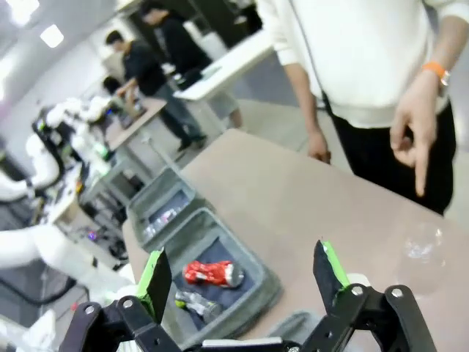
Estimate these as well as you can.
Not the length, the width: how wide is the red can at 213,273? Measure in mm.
roughly 45 millimeters
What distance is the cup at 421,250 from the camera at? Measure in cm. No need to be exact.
Approximately 37 centimeters.
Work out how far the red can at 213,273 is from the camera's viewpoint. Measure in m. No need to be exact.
The camera is 0.53 meters from the red can at 213,273.
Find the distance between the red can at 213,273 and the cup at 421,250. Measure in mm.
Around 405 millimeters.
